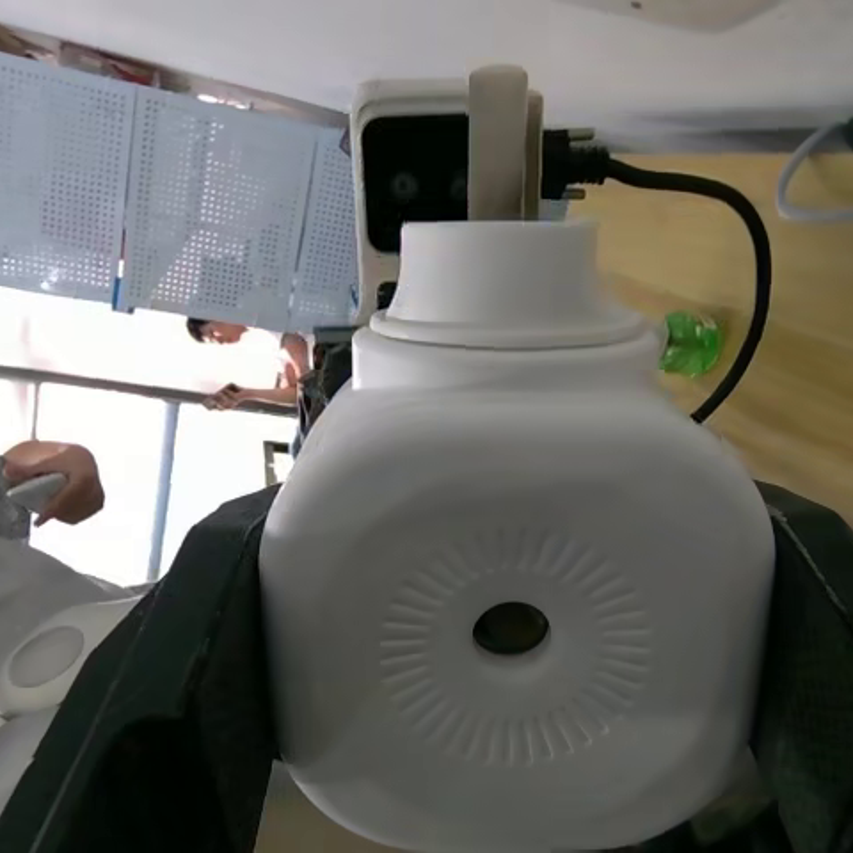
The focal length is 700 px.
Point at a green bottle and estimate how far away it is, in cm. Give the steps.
Pixel: (692, 354)
Opposite edges: (688, 375), (696, 313)
Apparent span = sqrt((696 - 688)^2 + (375 - 313)^2) = 63 px
Actual span: about 4.4 cm
Distance = focal length * actual span / apparent span = 700 * 4.4 / 63 = 48.9 cm
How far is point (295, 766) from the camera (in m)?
0.080
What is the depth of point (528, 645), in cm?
8.0
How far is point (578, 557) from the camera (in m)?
0.073
